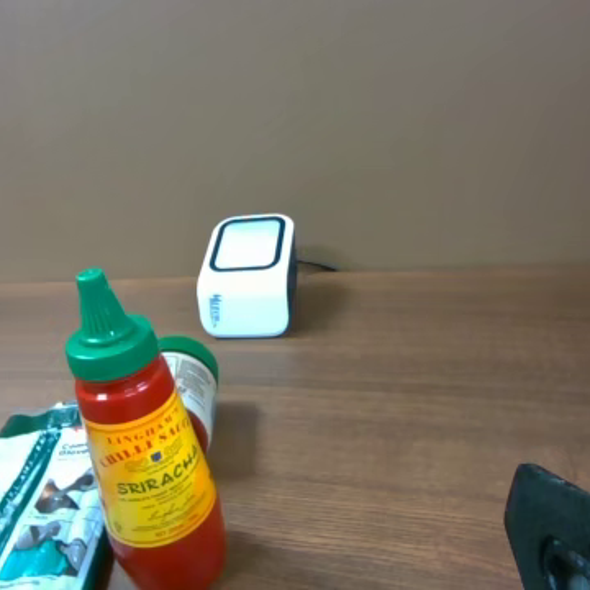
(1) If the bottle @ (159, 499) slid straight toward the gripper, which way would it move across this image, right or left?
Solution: right
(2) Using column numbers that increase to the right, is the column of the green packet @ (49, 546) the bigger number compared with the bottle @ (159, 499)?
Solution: no
